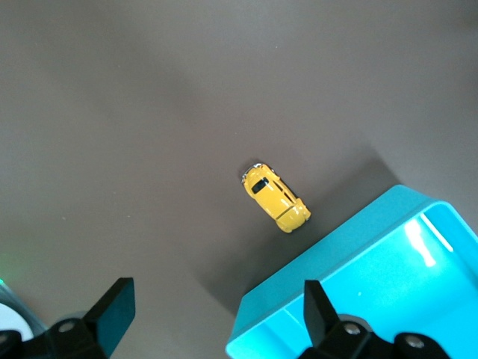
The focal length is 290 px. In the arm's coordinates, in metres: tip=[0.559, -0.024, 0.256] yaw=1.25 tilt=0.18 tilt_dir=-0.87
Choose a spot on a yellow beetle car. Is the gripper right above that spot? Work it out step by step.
Yellow beetle car: at (264, 186)
Going straight down, the gripper lands at: (247, 176)
Offset right in the image ≈ 0.023 m
Offset up in the image ≈ -0.009 m
Image right, in the arm's axes = (cos(yaw), sin(yaw)) = (cos(1.25), sin(1.25)) = (0.315, 0.949)
Image up, in the arm's axes = (-sin(yaw), cos(yaw)) = (-0.949, 0.315)
Move = offset right * image right + offset up * image up = 0.023 * (0.315, 0.949) + (-0.009) * (-0.949, 0.315) = (0.016, 0.019) m
Goal = tip + move = (0.559, -0.024) + (0.016, 0.019) = (0.575, -0.005) m
Length of the move = sqrt(0.016^2 + 0.019^2) = 0.025 m
Lined up (within 0.02 m)? 0.025 >= 0.02, so no
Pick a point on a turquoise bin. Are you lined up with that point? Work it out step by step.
Turquoise bin: at (397, 268)
Going straight down, the gripper lands at: (247, 176)
Offset right in the image ≈ 0.221 m
Offset up in the image ≈ -0.143 m
Image right, in the arm's axes = (cos(yaw), sin(yaw)) = (cos(1.25), sin(1.25)) = (0.315, 0.949)
Image up, in the arm's axes = (-sin(yaw), cos(yaw)) = (-0.949, 0.315)
Move = offset right * image right + offset up * image up = 0.221 * (0.315, 0.949) + (-0.143) * (-0.949, 0.315) = (0.205, 0.165) m
Goal = tip + move = (0.559, -0.024) + (0.205, 0.165) = (0.764, 0.141) m
Length of the move = sqrt(0.205^2 + 0.165^2) = 0.263 m
Lined up (within 0.02 m)? 0.263 >= 0.02, so no
